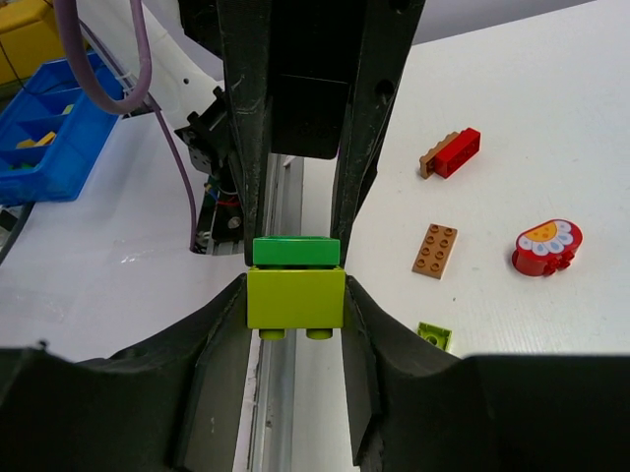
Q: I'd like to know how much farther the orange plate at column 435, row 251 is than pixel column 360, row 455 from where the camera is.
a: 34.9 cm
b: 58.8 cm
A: a: 34.9 cm
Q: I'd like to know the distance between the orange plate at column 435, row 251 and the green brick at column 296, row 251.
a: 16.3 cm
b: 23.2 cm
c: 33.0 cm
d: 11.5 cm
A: c: 33.0 cm
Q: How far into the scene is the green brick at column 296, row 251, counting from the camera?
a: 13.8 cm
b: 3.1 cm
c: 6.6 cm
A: a: 13.8 cm
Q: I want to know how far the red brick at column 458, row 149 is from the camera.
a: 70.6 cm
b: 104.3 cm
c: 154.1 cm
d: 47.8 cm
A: d: 47.8 cm
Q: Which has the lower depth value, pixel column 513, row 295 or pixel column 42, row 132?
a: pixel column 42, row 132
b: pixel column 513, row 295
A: b: pixel column 513, row 295
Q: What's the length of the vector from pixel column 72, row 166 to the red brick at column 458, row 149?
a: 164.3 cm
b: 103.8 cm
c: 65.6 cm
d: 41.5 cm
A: c: 65.6 cm
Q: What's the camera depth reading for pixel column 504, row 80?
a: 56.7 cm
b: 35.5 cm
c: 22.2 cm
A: a: 56.7 cm
